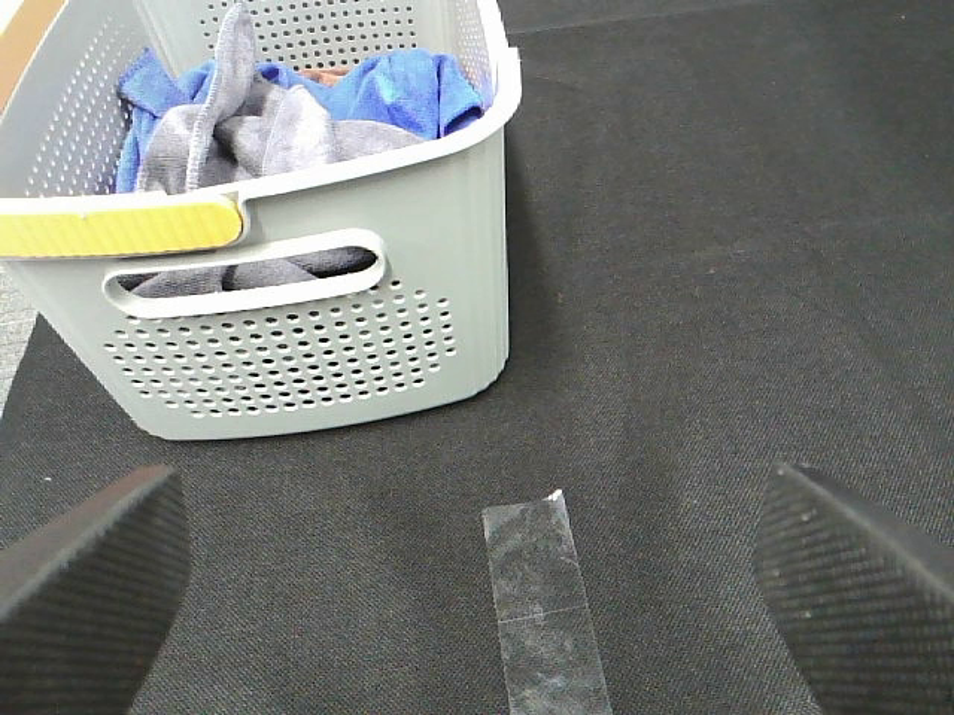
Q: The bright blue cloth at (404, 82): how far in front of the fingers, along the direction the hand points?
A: 17.1 inches
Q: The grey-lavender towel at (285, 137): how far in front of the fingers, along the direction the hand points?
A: 14.2 inches
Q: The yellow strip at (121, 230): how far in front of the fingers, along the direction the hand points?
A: 7.0 inches
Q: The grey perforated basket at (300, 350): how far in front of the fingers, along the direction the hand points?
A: 9.4 inches
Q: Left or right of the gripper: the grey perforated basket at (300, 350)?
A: left
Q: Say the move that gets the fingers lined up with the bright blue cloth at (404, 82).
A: 1.6 inches left, 1.9 inches up
